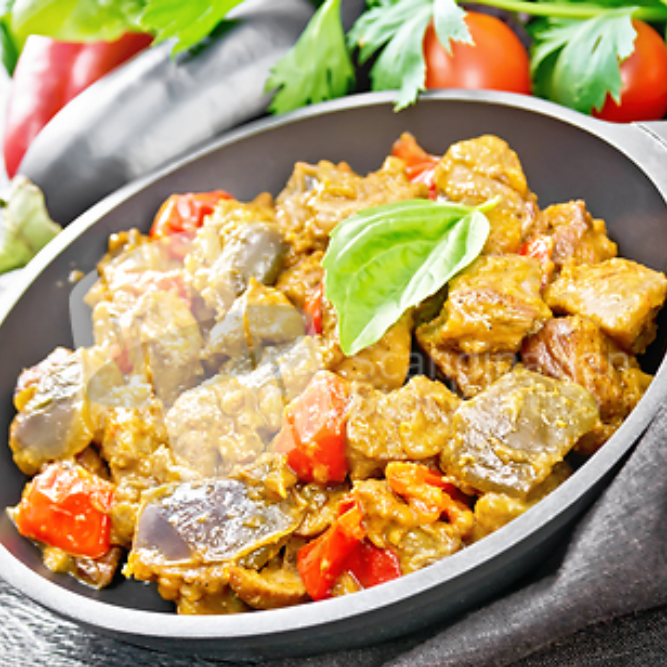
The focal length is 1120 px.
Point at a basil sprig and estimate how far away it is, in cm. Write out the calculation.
Location: (397, 263)
Opposite edges: (334, 306), (497, 198)
Apparent size = √((497 - 334)² + (306 - 198)²) = 196 px
Real size ≈ 5.8 cm
Distance = focal length × real size / apparent size = 1120 × 5.8 / 196 = 33.1 cm
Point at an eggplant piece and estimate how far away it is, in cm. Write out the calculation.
Location: (206, 525)
Opposite edges: (135, 538), (302, 509)
Apparent size = √((302 - 135)² + (538 - 509)²) = 169 px
Real size ≈ 4.8 cm
Distance = focal length × real size / apparent size = 1120 × 4.8 / 169 = 31.8 cm
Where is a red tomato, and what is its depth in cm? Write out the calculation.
Location: (479, 59)
Opposite edges: (423, 55), (527, 61)
Apparent size = √((527 - 423)² + (61 - 55)²) = 104 px
Real size ≈ 4.1 cm
Distance = focal length × real size / apparent size = 1120 × 4.1 / 104 = 44.2 cm
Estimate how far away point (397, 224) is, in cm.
33.9
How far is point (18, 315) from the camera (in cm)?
37.5
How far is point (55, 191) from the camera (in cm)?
43.4
